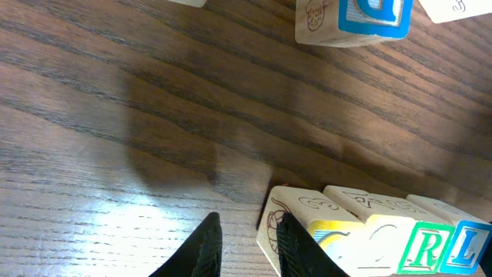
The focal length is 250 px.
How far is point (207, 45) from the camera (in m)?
0.098
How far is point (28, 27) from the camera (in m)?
0.080
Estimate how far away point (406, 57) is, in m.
0.127
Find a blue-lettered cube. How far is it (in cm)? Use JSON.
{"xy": [337, 23], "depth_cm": 8.0}
